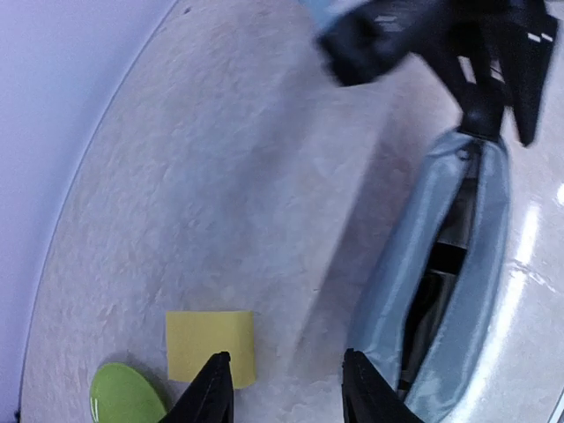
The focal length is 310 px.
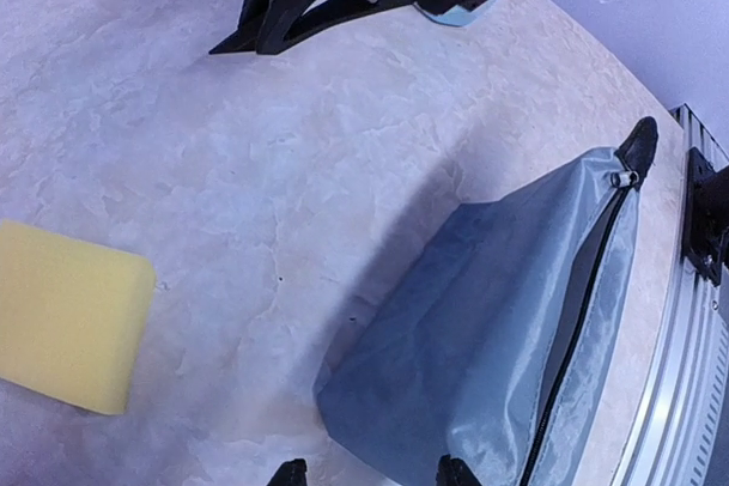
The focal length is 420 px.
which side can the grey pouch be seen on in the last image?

Right

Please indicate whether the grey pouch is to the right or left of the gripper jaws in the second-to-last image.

Right

